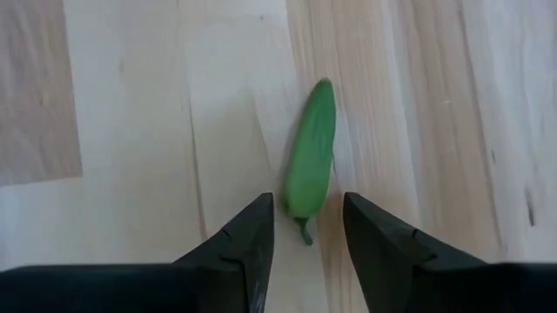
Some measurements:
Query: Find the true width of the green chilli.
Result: About 1.7 cm
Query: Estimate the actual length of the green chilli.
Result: About 5.8 cm
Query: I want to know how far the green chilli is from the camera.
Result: About 10.6 cm
